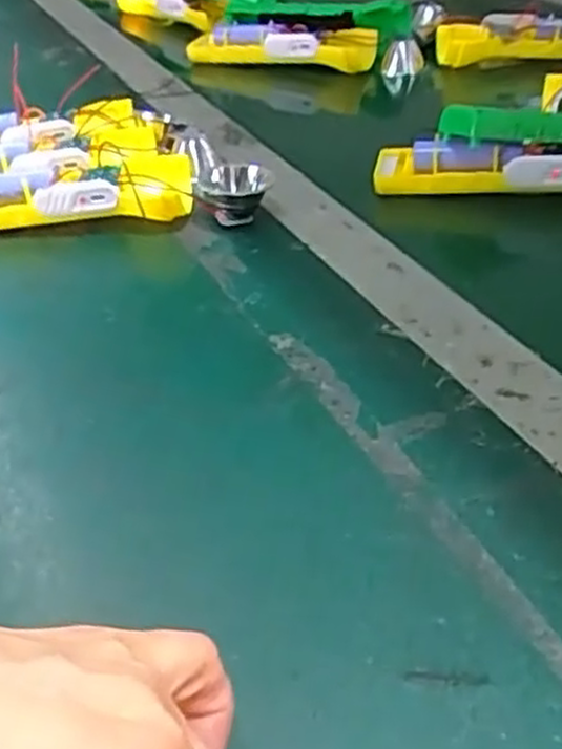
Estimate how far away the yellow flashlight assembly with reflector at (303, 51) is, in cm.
73.9
